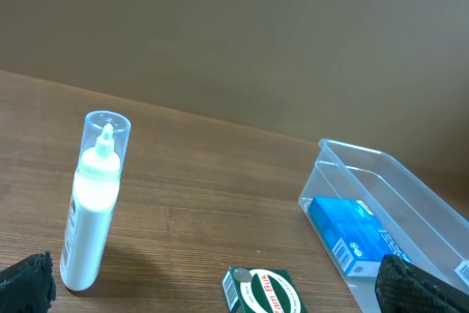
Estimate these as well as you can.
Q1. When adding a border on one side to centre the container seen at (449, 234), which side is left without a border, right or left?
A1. left

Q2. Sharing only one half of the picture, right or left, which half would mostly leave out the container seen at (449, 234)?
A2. left

